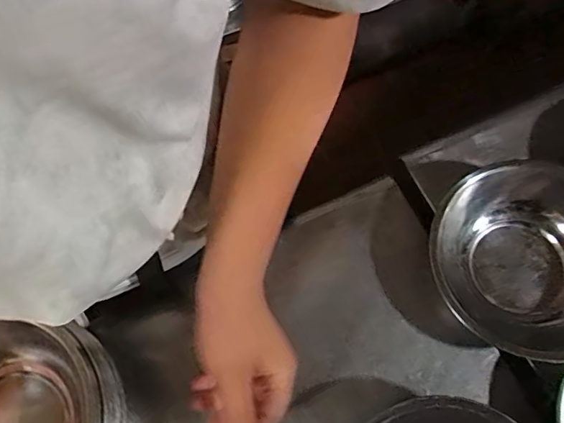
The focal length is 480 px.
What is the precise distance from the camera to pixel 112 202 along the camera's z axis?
11.97 inches

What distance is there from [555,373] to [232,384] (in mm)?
303

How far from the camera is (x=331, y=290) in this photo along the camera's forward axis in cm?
49.2

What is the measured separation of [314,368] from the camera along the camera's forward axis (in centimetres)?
46.8

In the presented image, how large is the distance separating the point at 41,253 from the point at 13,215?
0.03m

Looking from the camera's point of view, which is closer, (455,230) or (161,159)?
(161,159)

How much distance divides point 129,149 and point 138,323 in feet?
0.85

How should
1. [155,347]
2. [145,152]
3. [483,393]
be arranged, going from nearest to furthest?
[145,152] < [483,393] < [155,347]

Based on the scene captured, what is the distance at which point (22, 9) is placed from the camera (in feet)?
0.54

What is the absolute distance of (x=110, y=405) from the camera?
0.39 m

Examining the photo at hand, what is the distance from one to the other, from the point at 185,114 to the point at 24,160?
0.305 ft

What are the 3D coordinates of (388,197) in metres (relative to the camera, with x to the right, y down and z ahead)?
(0.116, -0.015, 0.517)

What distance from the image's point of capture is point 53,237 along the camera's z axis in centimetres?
27.0

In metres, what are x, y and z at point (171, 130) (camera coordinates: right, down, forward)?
(-0.067, -0.049, 0.296)

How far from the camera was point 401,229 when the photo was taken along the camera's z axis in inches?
19.99

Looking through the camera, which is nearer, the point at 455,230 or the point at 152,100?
the point at 152,100

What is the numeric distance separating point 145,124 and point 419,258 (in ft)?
1.08

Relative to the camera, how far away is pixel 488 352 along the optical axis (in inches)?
18.05

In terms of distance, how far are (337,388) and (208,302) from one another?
168 millimetres

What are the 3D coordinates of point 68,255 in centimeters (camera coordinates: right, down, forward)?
(-12.4, 2.6, 28.5)

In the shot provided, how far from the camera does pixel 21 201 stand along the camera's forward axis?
0.24 meters

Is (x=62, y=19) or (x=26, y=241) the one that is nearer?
(x=62, y=19)

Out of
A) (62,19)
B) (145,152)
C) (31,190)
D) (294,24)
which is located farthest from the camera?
(294,24)
